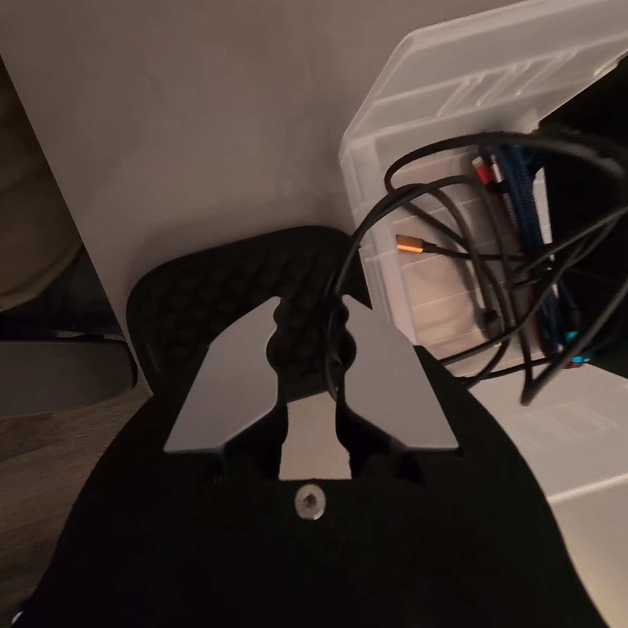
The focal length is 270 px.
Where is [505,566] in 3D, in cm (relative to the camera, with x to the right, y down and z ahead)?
(3.1, 4.0, 4.2)

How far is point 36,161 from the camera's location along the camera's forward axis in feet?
0.752

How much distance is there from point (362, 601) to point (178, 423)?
5.4cm

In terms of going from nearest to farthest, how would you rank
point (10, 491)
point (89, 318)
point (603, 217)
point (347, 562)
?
point (347, 562) → point (603, 217) → point (89, 318) → point (10, 491)

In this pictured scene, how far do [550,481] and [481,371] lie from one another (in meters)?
0.080

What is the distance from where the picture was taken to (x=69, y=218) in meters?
0.278

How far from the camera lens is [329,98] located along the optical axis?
19.2 centimetres

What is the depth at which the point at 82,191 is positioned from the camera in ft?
0.625

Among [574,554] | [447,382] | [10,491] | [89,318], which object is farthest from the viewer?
[10,491]

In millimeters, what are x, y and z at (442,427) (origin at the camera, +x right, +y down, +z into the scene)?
(33, 29, 67)

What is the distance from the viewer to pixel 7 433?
0.930 metres

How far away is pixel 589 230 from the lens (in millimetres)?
156

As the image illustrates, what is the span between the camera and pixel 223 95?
7.39 inches

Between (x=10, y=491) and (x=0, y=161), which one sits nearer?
(x=0, y=161)

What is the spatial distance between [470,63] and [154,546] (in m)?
0.187

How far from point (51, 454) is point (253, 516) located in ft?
4.511

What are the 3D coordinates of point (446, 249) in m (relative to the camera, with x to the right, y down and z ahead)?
(0.103, -0.050, 0.208)

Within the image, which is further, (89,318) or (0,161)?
(89,318)

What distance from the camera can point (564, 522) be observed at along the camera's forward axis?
0.259m

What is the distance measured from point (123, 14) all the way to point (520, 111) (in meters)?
0.265

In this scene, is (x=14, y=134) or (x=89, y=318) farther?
(x=89, y=318)

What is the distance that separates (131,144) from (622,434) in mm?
359

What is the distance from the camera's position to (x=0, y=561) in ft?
3.242
